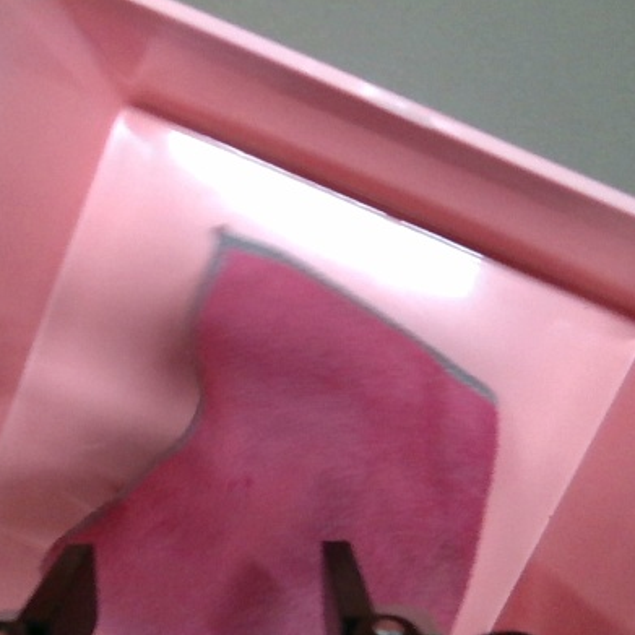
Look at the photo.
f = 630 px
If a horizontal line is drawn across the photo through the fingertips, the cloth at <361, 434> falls above it.
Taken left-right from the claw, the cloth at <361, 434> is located 5.5 cm to the right.
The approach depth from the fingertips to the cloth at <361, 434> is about 8.2 cm.
